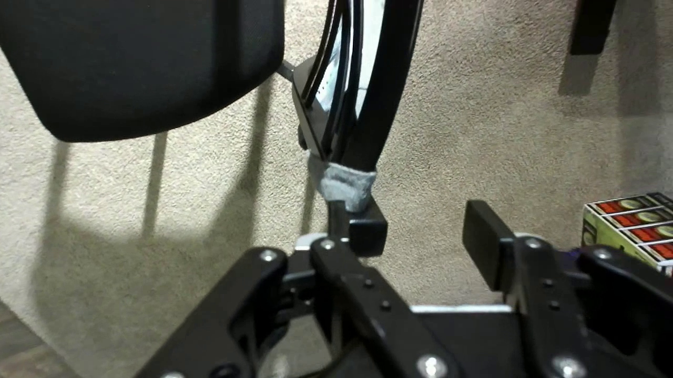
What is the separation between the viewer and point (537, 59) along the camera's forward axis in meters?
1.037

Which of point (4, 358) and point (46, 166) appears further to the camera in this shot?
point (4, 358)

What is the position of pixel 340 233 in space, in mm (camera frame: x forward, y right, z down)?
(133, 0, 15)

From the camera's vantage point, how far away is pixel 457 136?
1.135 metres

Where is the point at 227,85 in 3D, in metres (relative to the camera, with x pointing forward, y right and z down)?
(0.609, -0.176, -0.165)

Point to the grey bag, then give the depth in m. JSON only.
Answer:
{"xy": [346, 186], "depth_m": 0.230}

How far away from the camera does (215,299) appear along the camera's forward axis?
0.097 m

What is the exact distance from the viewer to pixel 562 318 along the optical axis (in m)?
0.083

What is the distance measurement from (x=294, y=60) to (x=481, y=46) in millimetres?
499

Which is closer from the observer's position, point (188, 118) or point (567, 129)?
point (188, 118)

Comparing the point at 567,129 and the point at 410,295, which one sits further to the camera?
the point at 410,295

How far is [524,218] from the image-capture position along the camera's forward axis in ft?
4.119

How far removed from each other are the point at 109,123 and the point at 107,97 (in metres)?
0.045

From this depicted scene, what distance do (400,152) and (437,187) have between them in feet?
0.560

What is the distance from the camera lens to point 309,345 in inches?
58.10

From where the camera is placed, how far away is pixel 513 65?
104.5cm

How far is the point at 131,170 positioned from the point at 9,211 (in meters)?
0.451

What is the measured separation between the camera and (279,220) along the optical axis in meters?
1.251
